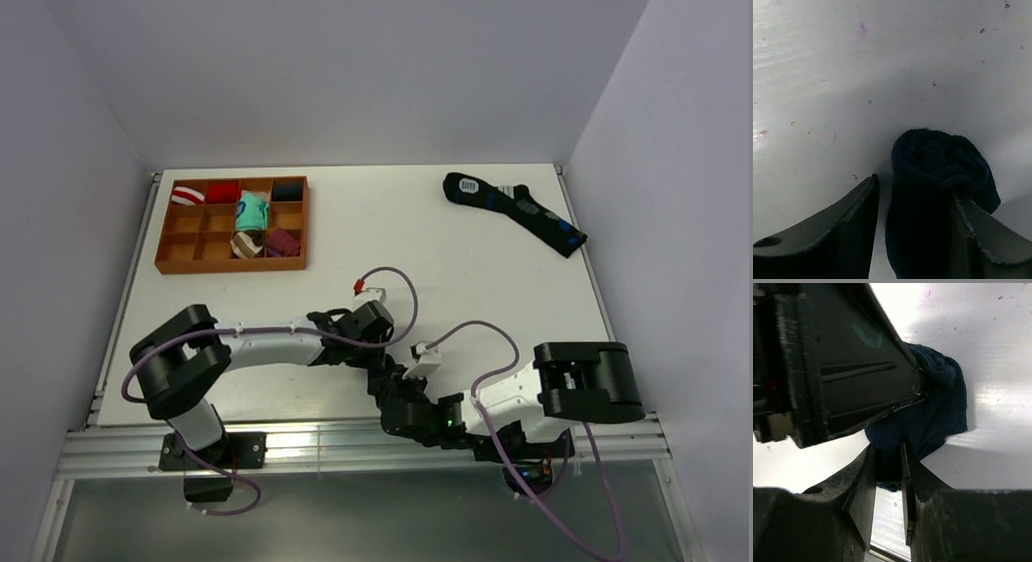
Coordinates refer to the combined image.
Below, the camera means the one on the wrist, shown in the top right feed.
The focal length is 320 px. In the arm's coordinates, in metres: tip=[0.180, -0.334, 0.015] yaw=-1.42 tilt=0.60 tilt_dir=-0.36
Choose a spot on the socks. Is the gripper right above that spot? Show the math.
Socks: at (936, 185)
Going straight down, the gripper lands at: (910, 185)
Gap right in the picture ~ 0.006 m
Gap up in the picture ~ 0.008 m
Picture right, in the arm's axes = (cos(yaw), sin(yaw)) = (cos(-1.42), sin(-1.42)) = (0.150, -0.989)
Picture up, in the arm's axes = (-sin(yaw), cos(yaw)) = (0.989, 0.150)
Move = gap right * picture right + gap up * picture up = 0.006 * (0.150, -0.989) + 0.008 * (0.989, 0.150) = (0.009, -0.005) m
New position = tip + move = (0.180, -0.334) + (0.009, -0.005) = (0.189, -0.339) m
Length of the move = sqrt(0.009**2 + (-0.005)**2) = 0.010 m
Lined up (within 0.02 m)? 0.010 < 0.02, so yes
